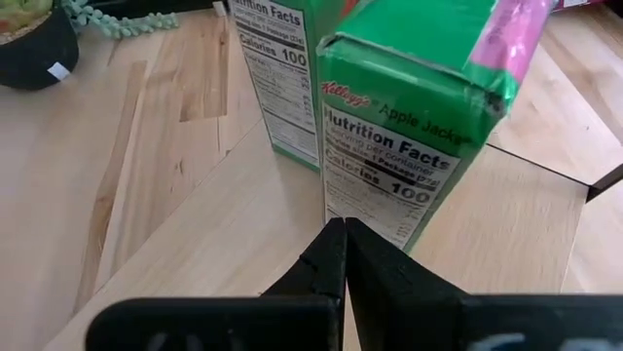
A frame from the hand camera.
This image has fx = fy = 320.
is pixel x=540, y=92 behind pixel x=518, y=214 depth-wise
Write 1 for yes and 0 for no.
1
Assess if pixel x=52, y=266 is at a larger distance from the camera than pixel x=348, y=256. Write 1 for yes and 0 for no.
1
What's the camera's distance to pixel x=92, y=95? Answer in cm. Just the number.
31.5
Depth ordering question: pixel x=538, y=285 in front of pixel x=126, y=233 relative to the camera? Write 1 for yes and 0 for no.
1
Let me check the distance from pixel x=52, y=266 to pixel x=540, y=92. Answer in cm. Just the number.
41.5
